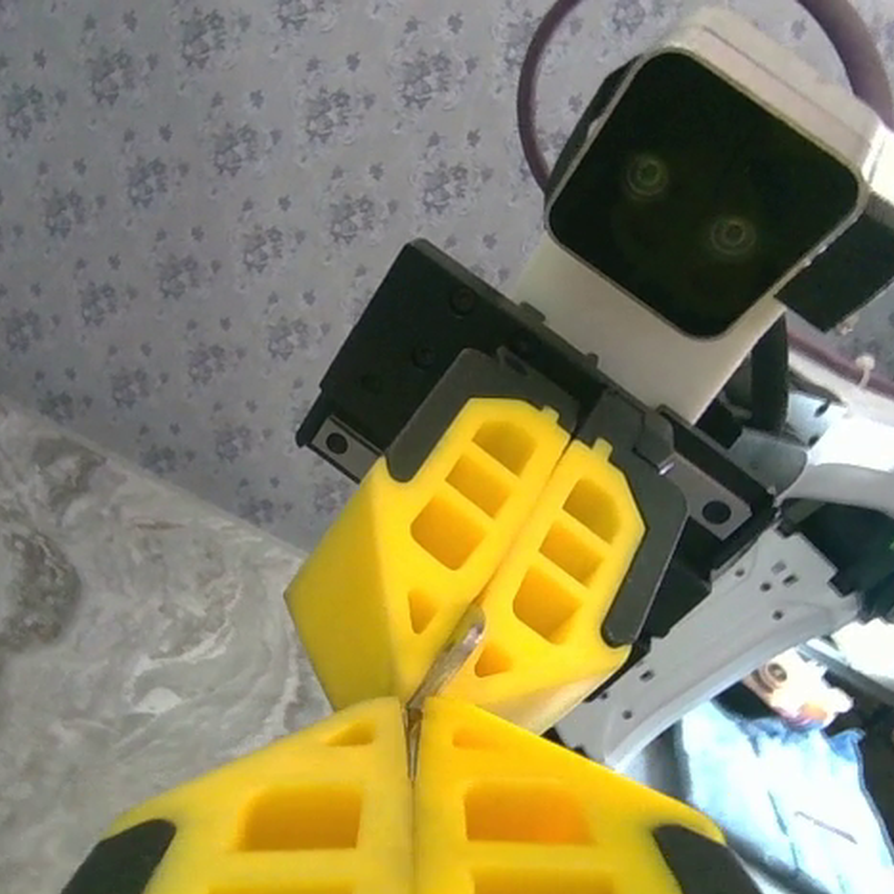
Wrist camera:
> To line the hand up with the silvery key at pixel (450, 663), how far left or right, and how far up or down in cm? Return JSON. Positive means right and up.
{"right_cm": 0.5, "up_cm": 0.3}
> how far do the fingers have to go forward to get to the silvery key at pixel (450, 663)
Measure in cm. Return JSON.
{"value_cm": 1.1}
